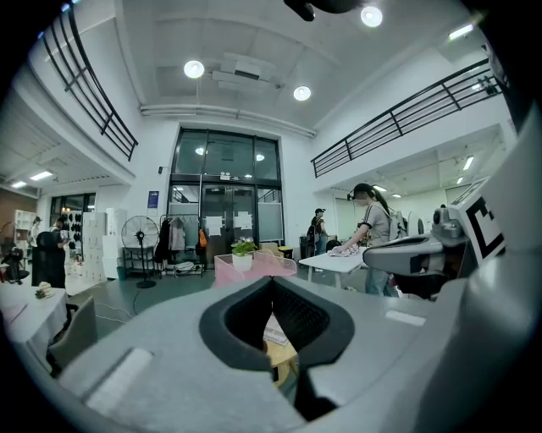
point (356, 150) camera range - 9.8 ft
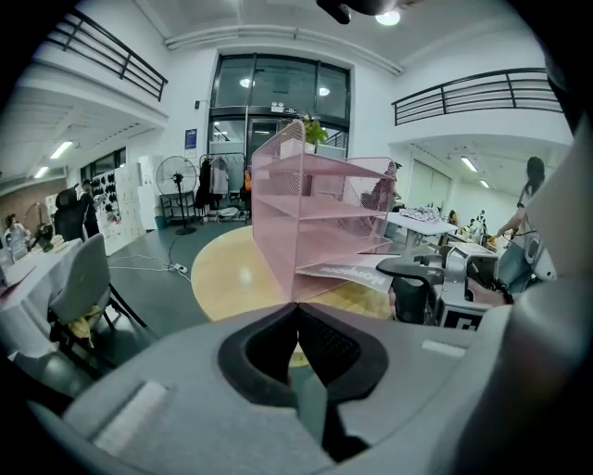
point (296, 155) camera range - 0.5 ft
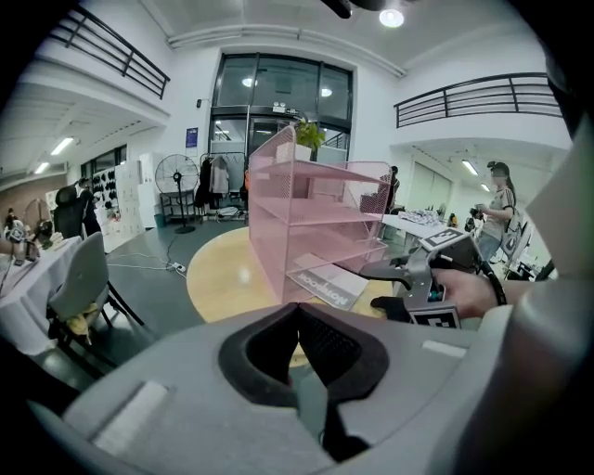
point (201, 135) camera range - 7.5 ft
